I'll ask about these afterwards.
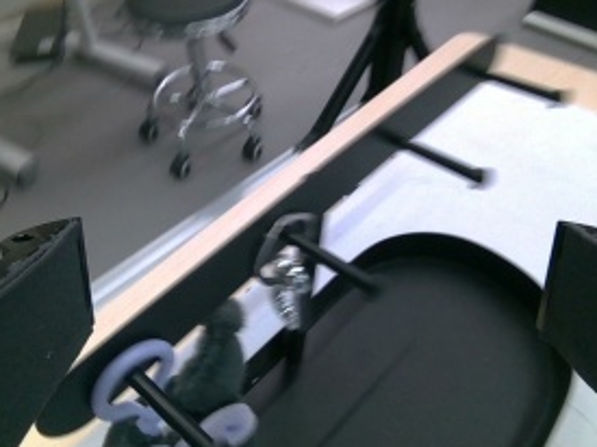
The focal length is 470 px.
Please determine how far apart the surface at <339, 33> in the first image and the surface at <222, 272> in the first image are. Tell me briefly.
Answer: Just about 1.95 m.
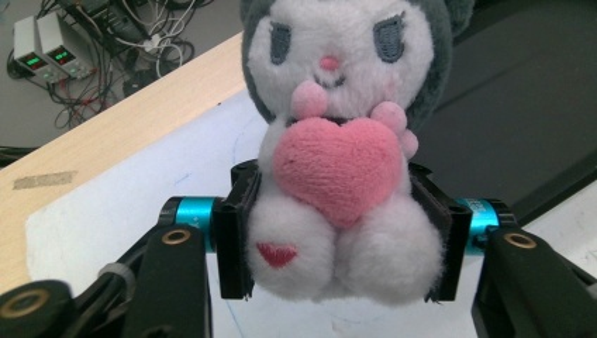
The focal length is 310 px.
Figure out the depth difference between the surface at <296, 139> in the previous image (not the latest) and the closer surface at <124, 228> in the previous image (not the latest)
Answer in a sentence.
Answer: That's about 0.24 m.
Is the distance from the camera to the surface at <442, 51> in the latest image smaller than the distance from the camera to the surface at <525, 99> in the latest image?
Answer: yes
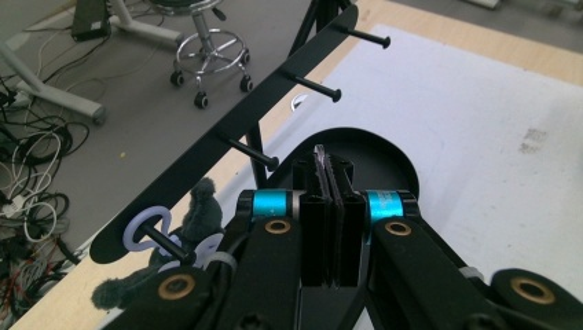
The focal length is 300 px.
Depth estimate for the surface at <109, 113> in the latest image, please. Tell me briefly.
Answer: Looks like 1.37 m.
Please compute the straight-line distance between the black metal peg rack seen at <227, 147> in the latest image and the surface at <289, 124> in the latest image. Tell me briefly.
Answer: Straight line: 0.24 m.
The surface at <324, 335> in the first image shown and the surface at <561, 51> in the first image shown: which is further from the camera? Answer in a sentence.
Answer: The farther one is the surface at <561, 51> in the first image shown.
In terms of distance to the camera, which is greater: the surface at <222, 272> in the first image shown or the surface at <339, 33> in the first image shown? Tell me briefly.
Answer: Farther: the surface at <339, 33> in the first image shown
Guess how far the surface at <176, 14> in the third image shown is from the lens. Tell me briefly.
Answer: Somewhere near 1.02 m.
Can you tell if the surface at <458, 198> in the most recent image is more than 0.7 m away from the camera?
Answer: no
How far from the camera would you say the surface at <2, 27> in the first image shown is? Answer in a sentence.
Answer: It's 1.97 m away.
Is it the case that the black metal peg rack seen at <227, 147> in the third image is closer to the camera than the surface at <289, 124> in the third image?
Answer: yes
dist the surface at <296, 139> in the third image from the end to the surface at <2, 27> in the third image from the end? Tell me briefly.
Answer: Around 1.51 m, point to point.
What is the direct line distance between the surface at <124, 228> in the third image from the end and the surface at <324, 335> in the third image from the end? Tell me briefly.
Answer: Best guess: 1.03 m.
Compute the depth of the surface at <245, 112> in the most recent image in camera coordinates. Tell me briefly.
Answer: 0.19 m from the camera.
